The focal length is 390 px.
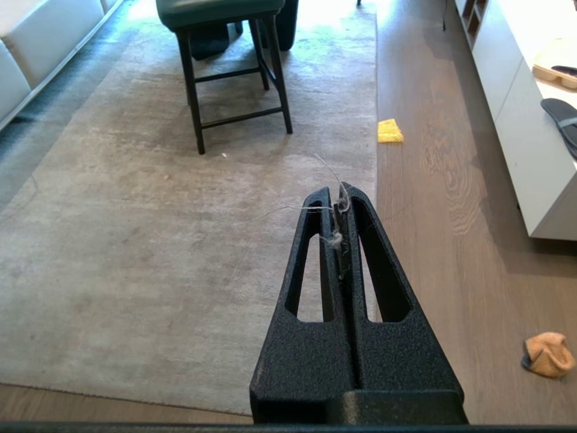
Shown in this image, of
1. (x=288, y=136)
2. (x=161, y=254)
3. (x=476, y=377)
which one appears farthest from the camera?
(x=288, y=136)

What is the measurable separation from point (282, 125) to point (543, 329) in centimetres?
129.0

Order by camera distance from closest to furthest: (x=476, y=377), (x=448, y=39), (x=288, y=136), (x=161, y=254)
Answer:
(x=476, y=377) → (x=161, y=254) → (x=288, y=136) → (x=448, y=39)

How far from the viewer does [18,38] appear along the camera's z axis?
170.7 centimetres

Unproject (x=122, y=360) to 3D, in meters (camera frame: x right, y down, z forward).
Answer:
(-0.487, 0.425, 1.142)

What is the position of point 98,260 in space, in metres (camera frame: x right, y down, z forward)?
(-0.665, 0.155, 1.372)

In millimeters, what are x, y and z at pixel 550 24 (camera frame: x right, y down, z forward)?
(1022, -749, 1474)

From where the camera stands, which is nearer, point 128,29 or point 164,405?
point 164,405

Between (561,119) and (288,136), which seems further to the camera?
(288,136)

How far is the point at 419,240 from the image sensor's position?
135.4 centimetres

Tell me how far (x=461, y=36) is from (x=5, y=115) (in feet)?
7.89

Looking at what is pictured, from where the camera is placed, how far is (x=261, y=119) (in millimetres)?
1834

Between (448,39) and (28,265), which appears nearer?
(28,265)

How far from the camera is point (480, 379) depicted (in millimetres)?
1046

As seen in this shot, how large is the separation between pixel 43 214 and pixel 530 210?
1.76 m

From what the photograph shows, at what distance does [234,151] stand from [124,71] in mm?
975

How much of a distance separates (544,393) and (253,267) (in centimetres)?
92.2

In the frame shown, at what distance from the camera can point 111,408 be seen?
106.7cm

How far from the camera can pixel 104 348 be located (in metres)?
1.17

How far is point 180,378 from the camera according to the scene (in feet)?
3.61

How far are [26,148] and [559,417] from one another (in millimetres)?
2201

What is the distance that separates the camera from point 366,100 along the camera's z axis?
1895 mm

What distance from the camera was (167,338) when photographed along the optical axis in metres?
1.18
